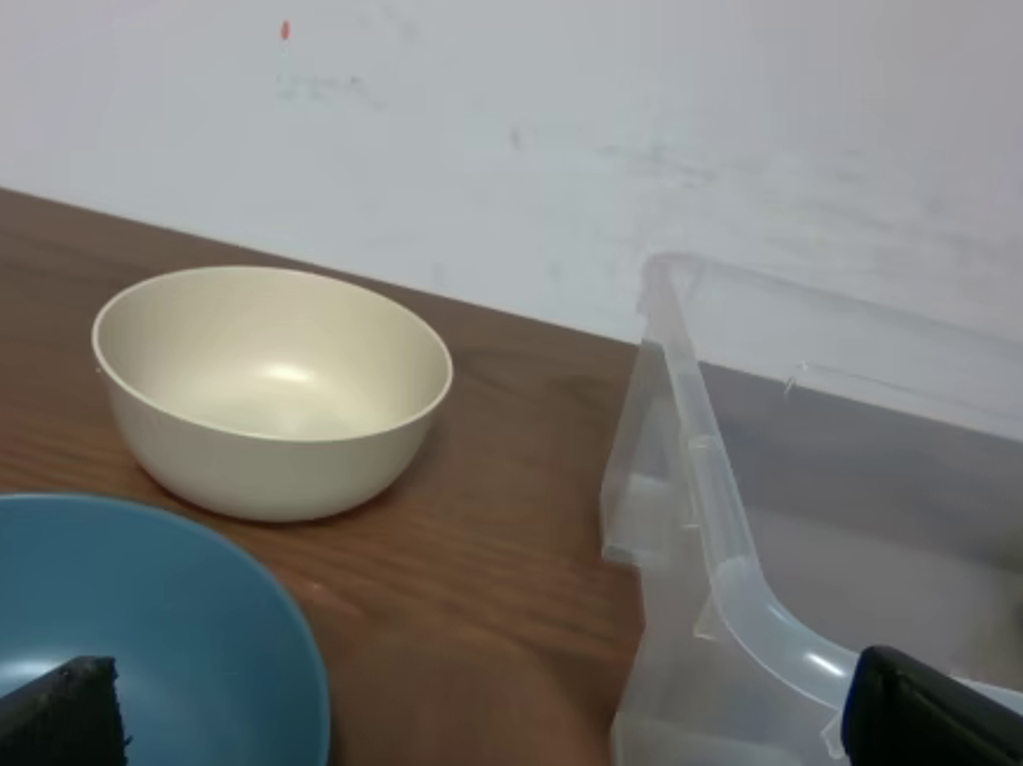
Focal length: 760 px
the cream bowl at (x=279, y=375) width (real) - 15 centimeters
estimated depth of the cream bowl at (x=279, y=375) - 45 centimeters
